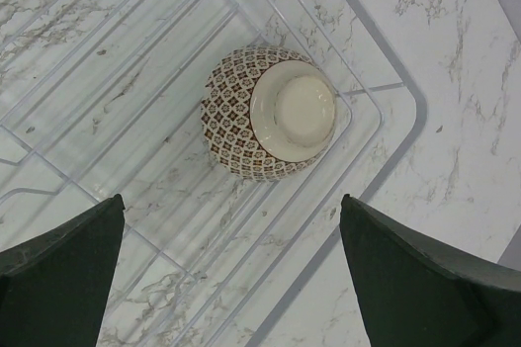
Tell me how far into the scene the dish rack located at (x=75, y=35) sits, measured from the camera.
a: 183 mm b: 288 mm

b

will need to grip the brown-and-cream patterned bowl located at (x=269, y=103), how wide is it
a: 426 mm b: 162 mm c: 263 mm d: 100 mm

d

